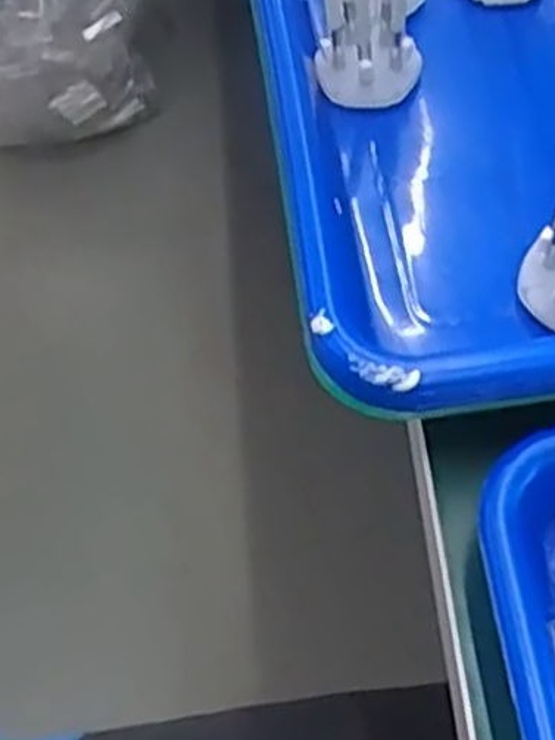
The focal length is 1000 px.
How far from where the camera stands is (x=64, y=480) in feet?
4.40

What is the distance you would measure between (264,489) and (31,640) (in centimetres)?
38.3

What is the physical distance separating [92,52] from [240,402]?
499mm

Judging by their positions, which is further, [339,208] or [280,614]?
[280,614]

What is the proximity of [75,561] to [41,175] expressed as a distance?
1.748ft

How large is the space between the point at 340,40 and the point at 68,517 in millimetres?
1084

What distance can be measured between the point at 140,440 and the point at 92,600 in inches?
9.91

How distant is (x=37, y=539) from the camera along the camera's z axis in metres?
1.35

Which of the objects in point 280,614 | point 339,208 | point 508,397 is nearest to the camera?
point 508,397

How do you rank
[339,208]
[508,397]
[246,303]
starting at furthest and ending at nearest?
[246,303] → [339,208] → [508,397]

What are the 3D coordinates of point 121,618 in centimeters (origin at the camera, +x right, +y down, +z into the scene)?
(-21.9, 34.9, 143.8)

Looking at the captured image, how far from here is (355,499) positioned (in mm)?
1430

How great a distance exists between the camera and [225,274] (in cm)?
131.1

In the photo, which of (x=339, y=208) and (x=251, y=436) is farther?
(x=251, y=436)

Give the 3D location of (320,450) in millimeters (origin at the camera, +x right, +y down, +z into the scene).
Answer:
(59, 111, 1385)

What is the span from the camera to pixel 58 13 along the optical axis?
131.2 cm

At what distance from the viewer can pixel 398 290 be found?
34.4cm

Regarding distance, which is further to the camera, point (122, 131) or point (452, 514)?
point (122, 131)

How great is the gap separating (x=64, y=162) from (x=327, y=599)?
72.8 cm

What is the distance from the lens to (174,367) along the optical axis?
4.341 ft

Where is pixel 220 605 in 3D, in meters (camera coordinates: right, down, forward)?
(-0.081, 0.336, 1.457)

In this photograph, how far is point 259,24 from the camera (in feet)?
1.26

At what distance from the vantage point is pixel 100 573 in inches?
55.10
